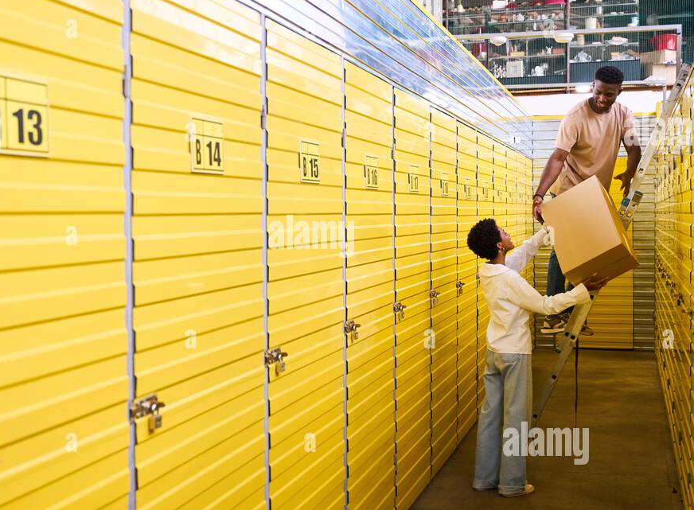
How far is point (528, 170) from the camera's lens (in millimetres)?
11745

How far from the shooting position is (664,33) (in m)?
16.3

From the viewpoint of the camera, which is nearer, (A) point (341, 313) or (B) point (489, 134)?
(A) point (341, 313)

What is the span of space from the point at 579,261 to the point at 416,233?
105cm

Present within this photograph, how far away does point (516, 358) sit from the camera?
585cm

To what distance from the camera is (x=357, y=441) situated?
4.39 metres

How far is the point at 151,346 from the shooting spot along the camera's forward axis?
2395 mm

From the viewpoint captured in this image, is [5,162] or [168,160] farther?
[168,160]

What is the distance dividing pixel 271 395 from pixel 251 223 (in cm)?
69

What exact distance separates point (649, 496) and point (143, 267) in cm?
471

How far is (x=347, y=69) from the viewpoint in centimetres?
426

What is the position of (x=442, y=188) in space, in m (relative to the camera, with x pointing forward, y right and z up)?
(6.43, 0.72, 0.50)

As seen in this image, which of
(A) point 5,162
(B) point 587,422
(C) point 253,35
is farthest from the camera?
(B) point 587,422

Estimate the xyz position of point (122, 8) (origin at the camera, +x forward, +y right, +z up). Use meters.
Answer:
(2.27, -0.60, 0.66)

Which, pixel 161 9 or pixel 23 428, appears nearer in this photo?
pixel 23 428

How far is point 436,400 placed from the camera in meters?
6.30

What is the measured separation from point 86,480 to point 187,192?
0.93 metres

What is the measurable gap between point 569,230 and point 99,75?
3794 mm

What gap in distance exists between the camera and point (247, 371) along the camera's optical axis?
10.1 ft

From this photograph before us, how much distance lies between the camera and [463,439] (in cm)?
738

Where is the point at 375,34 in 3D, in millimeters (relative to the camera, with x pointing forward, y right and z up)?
(4770, 156, 1227)

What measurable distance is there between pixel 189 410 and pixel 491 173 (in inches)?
254

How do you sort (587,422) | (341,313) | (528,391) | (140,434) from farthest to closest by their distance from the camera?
(587,422) > (528,391) > (341,313) > (140,434)
